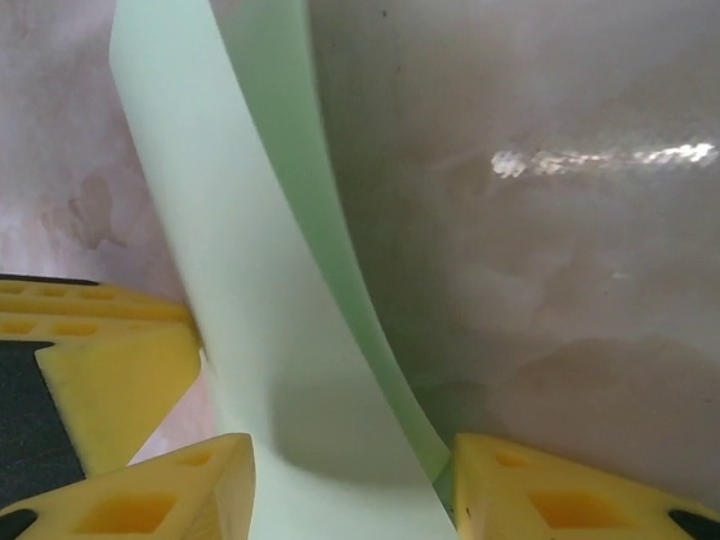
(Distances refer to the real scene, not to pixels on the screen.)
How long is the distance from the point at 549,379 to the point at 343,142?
5.8cm

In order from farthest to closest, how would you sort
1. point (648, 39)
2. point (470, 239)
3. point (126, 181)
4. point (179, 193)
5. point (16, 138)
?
1. point (16, 138)
2. point (126, 181)
3. point (179, 193)
4. point (470, 239)
5. point (648, 39)

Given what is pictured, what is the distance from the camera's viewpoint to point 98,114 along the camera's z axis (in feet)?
0.534

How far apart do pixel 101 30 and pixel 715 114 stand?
160mm

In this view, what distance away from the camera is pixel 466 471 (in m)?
0.082

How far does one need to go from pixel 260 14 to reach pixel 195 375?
9.2cm

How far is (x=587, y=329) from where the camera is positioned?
3.06 inches

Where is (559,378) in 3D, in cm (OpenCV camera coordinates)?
(3.2, 1.7, 8.2)

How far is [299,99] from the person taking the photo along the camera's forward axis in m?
0.103

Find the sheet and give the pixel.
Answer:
(235, 273)

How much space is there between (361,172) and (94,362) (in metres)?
0.068

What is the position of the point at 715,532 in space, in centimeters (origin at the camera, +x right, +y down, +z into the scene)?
(4.1, 3.0, 5.9)

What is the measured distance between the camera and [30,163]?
0.694 feet

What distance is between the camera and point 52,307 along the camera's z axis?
129 millimetres

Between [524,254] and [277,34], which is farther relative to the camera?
[277,34]

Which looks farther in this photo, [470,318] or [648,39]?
[470,318]

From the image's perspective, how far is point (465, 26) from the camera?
80 mm

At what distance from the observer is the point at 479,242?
0.086 meters
